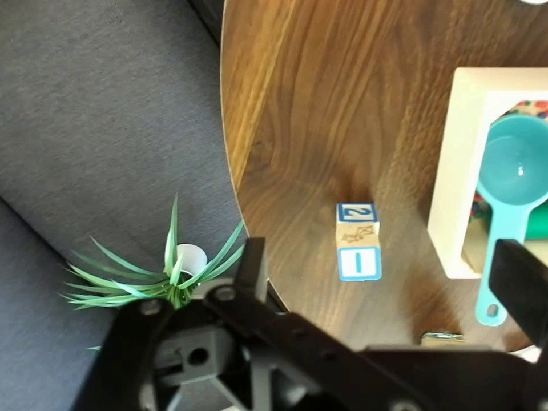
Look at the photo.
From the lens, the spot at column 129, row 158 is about 103.7cm away.
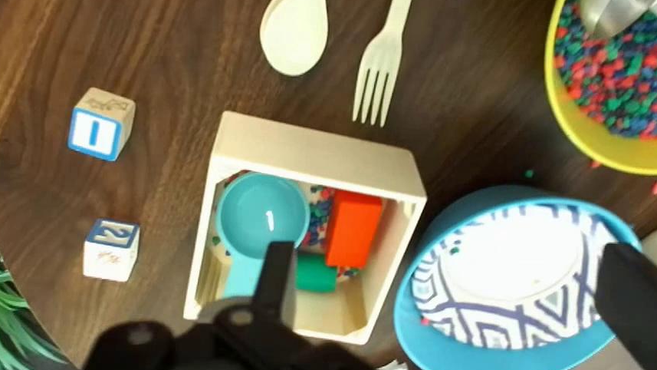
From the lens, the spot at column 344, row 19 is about 34.8cm away.
